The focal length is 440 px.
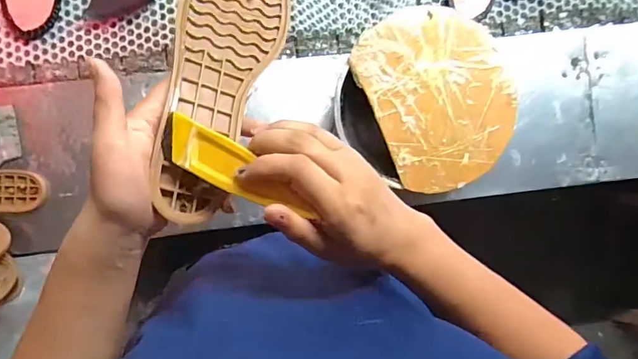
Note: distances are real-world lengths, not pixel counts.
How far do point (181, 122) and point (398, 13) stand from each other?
1.356 feet

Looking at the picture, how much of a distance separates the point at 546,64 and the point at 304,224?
1.954ft

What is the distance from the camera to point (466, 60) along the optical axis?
0.61 m

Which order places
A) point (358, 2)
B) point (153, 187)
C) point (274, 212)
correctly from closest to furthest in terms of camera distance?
1. point (274, 212)
2. point (153, 187)
3. point (358, 2)

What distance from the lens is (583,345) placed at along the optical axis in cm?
36.5

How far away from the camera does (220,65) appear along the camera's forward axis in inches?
13.57

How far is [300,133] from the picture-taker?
0.909 feet

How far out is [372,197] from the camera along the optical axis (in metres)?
0.29

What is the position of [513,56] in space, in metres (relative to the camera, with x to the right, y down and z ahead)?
(0.296, -0.186, 0.702)

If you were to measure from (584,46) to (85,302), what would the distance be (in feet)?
2.52

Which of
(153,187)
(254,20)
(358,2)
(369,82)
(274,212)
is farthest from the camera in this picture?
(358,2)

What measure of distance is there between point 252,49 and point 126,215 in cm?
17.2

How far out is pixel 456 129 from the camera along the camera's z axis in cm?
61.1

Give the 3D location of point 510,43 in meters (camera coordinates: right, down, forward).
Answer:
(0.297, -0.211, 0.719)

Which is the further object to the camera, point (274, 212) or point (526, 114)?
point (526, 114)

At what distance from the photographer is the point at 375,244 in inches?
11.66

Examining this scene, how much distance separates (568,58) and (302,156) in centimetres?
61.5

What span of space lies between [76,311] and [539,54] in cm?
72.2

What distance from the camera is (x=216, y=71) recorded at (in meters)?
0.34

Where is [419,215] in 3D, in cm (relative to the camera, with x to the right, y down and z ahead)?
(7.5, 2.8, 33.4)

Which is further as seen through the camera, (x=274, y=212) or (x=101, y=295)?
(x=101, y=295)

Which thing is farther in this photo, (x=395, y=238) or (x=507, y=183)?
(x=507, y=183)

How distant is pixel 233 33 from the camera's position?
363mm
